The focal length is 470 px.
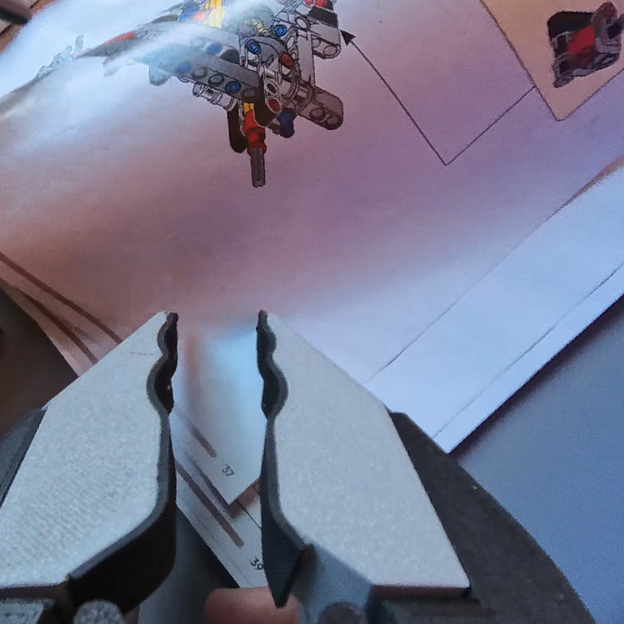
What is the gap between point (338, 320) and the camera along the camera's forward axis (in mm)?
154

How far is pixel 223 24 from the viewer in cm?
14.8

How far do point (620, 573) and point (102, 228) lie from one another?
170mm

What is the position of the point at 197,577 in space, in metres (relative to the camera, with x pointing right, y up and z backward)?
(-0.035, -0.081, -0.130)

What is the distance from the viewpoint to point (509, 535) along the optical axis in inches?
2.94

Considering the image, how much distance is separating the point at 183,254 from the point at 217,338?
0.030 meters

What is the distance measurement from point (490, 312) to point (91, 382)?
0.381 feet

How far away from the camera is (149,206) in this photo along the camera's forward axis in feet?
0.465

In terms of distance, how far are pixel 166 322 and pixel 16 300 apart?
82mm

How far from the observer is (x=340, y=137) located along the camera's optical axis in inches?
6.06

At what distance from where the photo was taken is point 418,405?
14.4 cm

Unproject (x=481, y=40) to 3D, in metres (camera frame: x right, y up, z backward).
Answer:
(0.045, 0.076, -0.158)

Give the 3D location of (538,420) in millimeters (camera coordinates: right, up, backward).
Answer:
(60, -32, -144)

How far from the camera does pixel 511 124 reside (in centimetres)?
16.4

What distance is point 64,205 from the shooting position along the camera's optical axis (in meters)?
0.135

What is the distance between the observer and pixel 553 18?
162 mm
